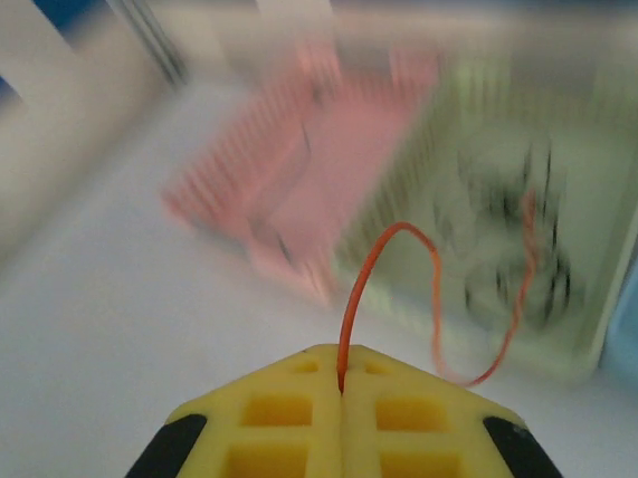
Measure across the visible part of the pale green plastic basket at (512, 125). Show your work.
Physical size ≈ 21.3 cm
Opposite edges: (394, 161), (635, 236)
Size in pixels = √((635 - 394)² + (236 - 161)²) = 252 px
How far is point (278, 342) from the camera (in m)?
0.43
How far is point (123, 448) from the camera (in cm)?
41.2
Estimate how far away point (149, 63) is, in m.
0.80
